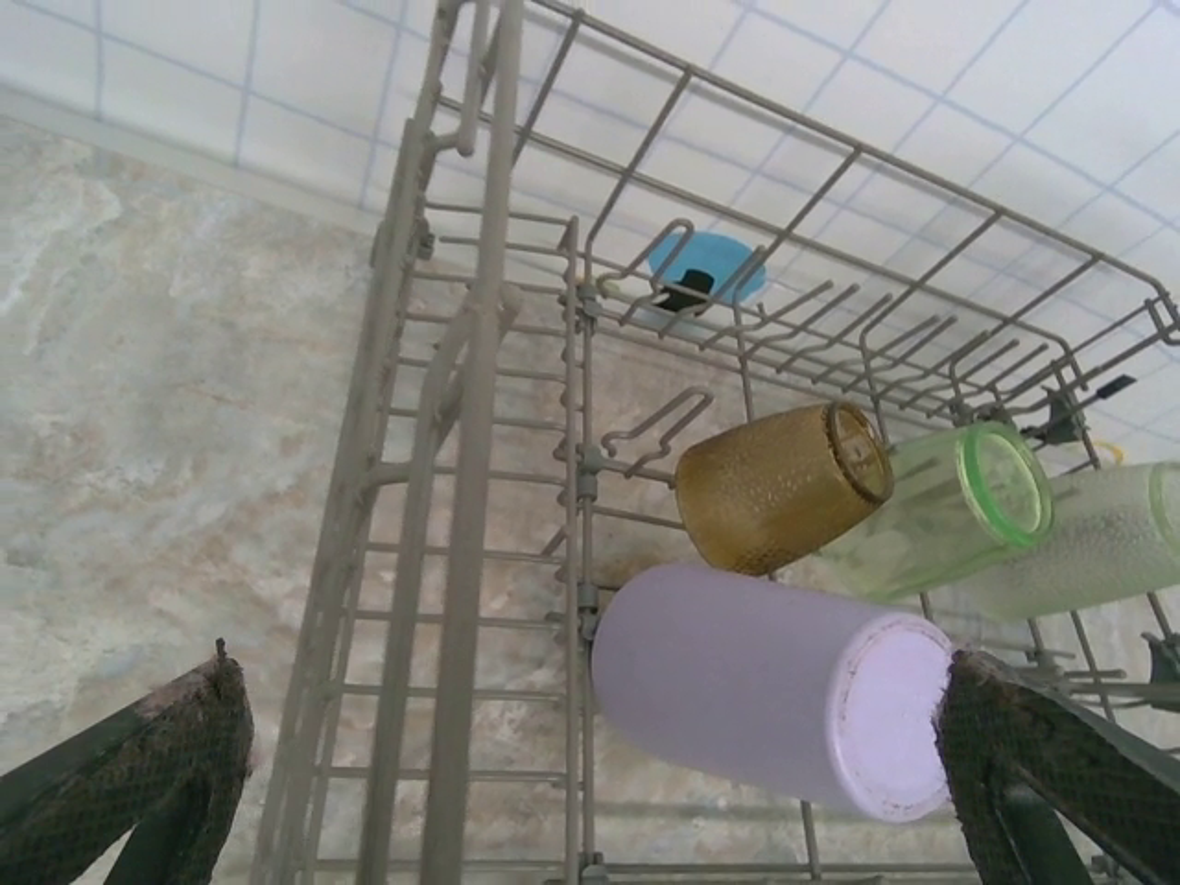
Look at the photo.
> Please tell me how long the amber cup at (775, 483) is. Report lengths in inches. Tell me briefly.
From one end to the other, the amber cup at (775, 483) is roughly 3.8 inches.
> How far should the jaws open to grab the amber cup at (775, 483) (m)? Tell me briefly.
The true width of the amber cup at (775, 483) is 0.066 metres.
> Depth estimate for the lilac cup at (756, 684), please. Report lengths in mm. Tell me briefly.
Looking through the camera, the lilac cup at (756, 684) is about 227 millimetres away.
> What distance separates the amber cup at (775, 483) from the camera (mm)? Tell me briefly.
From where the picture was taken, the amber cup at (775, 483) is about 310 millimetres away.
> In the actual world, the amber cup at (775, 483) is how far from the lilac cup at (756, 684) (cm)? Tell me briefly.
The distance from the amber cup at (775, 483) to the lilac cup at (756, 684) is 10.5 centimetres.
